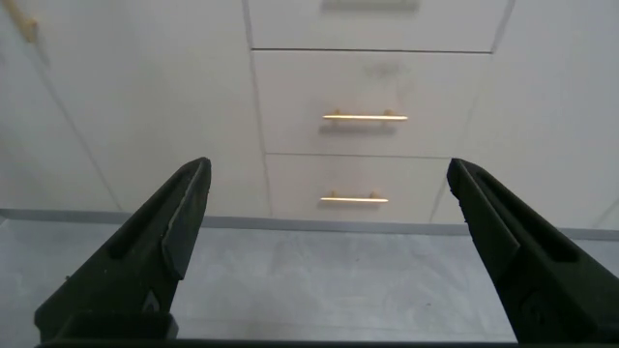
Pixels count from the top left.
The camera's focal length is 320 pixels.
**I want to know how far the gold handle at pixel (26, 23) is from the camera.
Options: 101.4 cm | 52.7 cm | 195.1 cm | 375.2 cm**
52.7 cm

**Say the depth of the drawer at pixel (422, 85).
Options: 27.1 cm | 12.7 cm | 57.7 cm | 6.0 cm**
57.7 cm

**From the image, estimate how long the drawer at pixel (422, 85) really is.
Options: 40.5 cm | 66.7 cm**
40.5 cm

